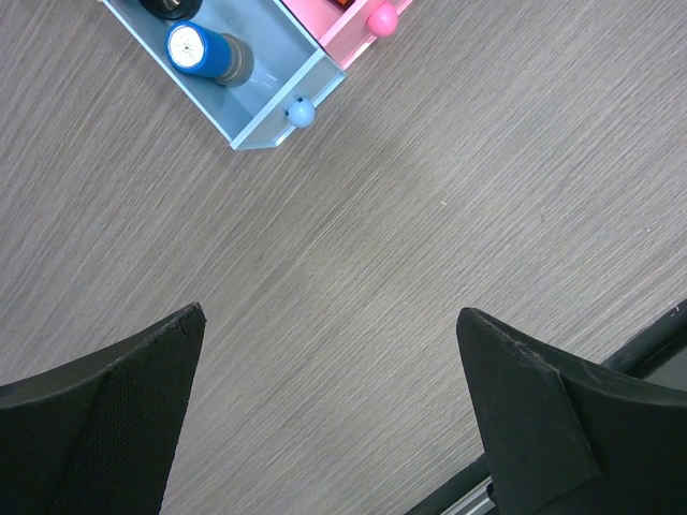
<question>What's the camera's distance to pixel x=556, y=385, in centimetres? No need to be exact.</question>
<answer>Roughly 8 cm.</answer>
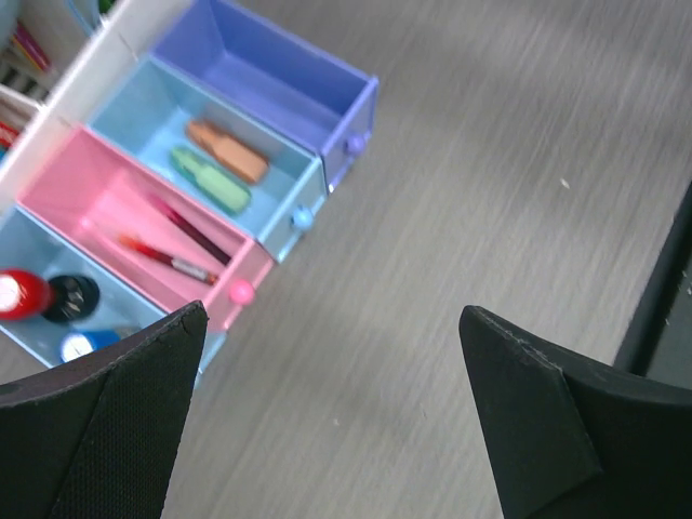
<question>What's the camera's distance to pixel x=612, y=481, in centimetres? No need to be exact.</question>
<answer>Roughly 7 cm.</answer>
